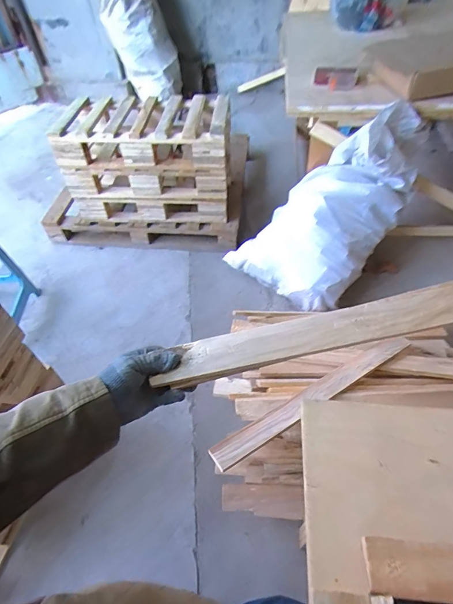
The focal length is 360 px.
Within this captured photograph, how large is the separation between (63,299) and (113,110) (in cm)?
83.8

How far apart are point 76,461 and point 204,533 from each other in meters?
0.673

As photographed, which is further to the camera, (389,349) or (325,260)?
(325,260)

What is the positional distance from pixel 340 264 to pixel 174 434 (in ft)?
2.508

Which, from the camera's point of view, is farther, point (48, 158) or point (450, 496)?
point (48, 158)

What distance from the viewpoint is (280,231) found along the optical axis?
1.332 m

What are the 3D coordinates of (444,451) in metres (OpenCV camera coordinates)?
(0.290, 0.199, 0.474)

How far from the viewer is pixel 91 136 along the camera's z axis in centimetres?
137.5

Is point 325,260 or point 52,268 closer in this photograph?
point 325,260

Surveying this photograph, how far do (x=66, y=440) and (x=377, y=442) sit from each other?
400mm

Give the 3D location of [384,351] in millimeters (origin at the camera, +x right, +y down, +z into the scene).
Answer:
(431, 136, 971)

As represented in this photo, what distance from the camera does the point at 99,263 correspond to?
1602mm

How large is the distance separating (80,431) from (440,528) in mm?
444

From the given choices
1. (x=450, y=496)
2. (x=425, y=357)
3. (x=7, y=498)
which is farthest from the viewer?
(x=425, y=357)

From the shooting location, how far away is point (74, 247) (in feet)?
5.409

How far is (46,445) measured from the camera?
1.351 feet

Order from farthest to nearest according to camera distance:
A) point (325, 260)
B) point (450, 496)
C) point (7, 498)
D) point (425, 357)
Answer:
point (325, 260)
point (425, 357)
point (450, 496)
point (7, 498)

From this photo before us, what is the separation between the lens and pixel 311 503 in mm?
444

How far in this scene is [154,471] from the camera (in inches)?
40.69

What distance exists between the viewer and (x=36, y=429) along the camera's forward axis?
41.0 centimetres

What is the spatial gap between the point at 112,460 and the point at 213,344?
0.724 m

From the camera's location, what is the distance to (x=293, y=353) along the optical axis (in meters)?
0.515

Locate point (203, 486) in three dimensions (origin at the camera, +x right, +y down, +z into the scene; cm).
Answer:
(-6.4, 52.0, 100.7)
